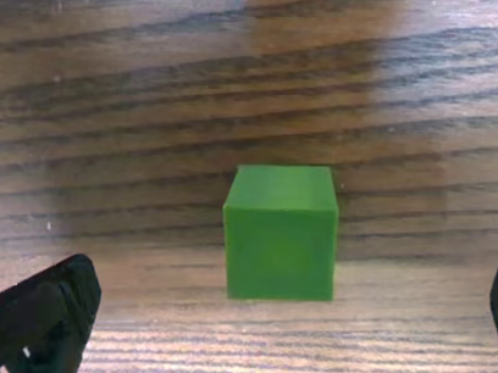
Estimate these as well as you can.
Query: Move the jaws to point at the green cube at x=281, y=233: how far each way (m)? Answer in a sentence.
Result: Centering the claw on the green cube at x=281, y=233 means moving it 0.002 metres to the left and 0.016 metres up.
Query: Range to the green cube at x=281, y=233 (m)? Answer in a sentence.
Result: From where the picture was taken, the green cube at x=281, y=233 is about 0.091 metres away.
